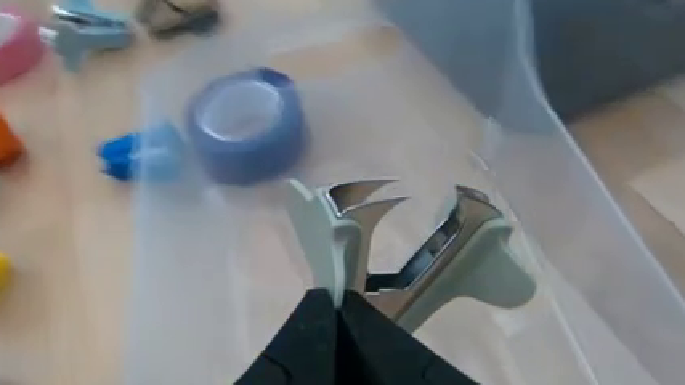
Judging by depth only, is the spot at pixel (676, 344) nearer to the viewer than the pale stapler remover at (478, 273)?
no

Judging by depth only, is the spot at pixel (597, 119) nearer to the viewer than the spot at pixel (178, 352)?
no

Judging by depth only, is the spot at pixel (238, 291) nearer to the viewer than the spot at pixel (177, 12)?
yes

